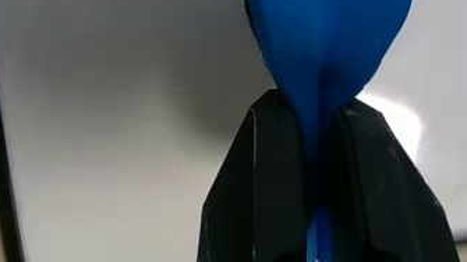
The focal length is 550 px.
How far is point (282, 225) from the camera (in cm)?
8.3
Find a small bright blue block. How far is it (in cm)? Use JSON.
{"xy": [329, 17], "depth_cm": 11.5}
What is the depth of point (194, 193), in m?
0.150
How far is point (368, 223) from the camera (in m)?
0.083
